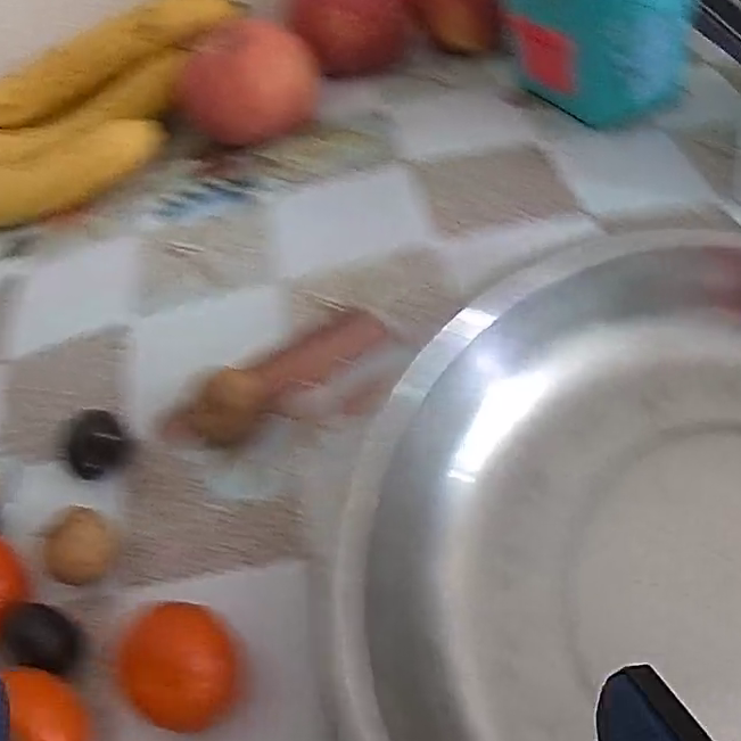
**If a gripper can open just wide enough to grasp the teal box seen at x=595, y=3, can it open wide enough to grasp the orange seen at x=178, y=656?**
yes

**If a gripper can open just wide enough to grasp the teal box seen at x=595, y=3, can it open wide enough to grasp the orange seen at x=178, y=656?**
yes

